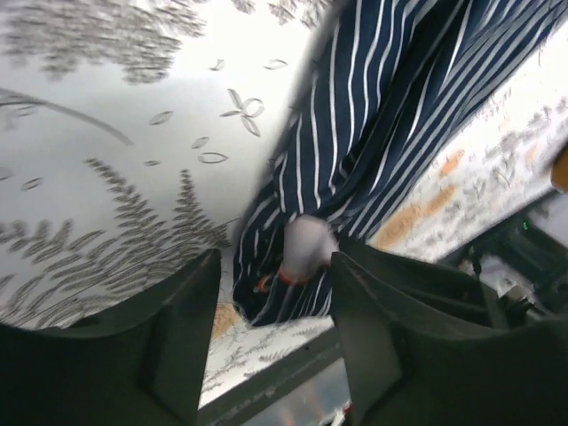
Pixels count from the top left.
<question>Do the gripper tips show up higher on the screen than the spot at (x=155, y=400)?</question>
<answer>yes</answer>
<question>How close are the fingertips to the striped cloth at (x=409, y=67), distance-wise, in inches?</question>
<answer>3.5</answer>
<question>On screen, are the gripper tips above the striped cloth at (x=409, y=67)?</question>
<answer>no</answer>
